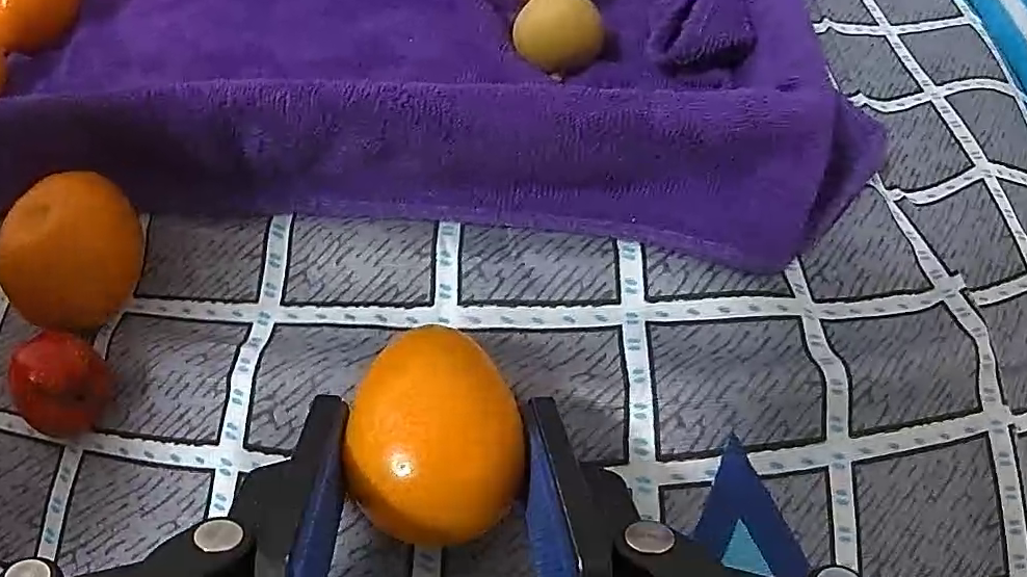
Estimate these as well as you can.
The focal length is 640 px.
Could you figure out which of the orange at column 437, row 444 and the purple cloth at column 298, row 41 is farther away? the purple cloth
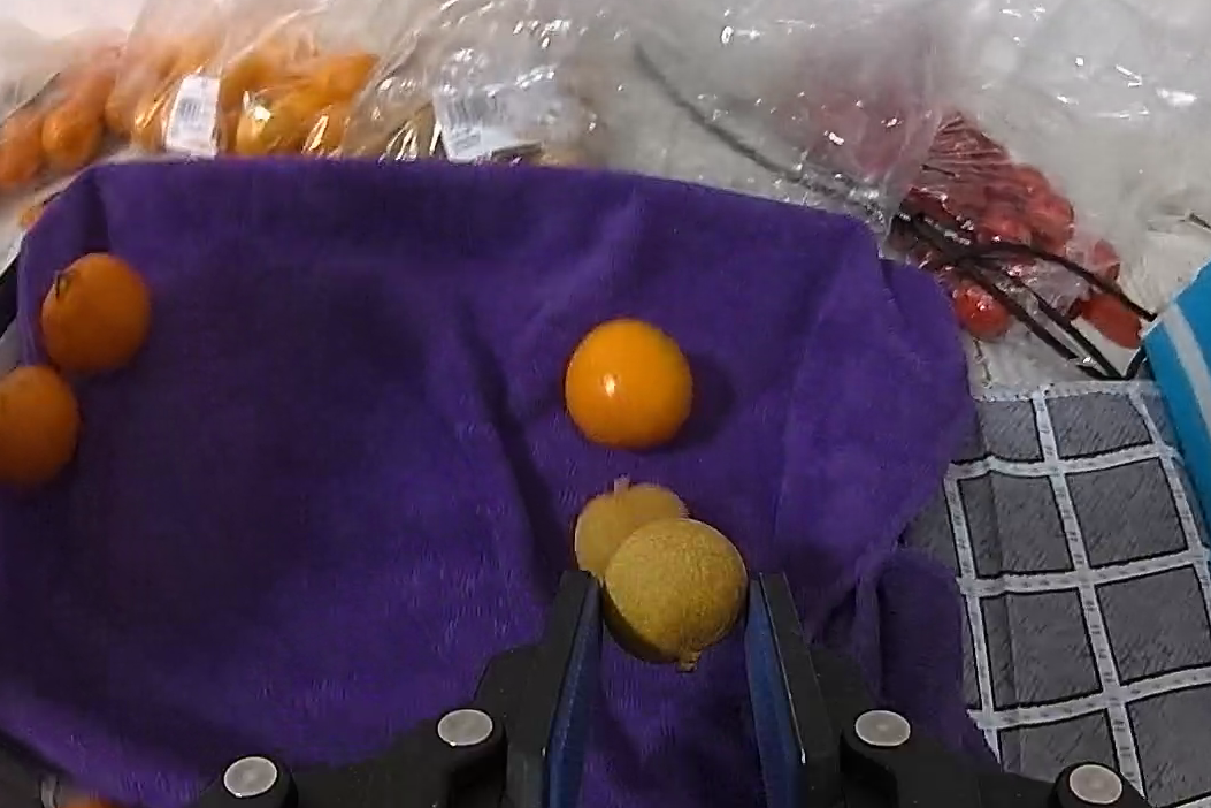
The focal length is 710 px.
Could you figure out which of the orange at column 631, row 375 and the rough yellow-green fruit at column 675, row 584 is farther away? the orange
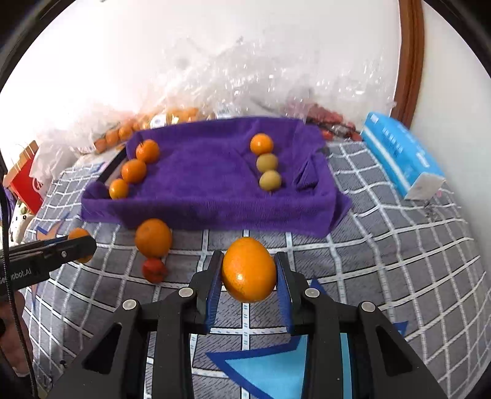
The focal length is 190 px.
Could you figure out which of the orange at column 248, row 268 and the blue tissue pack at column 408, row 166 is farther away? the blue tissue pack
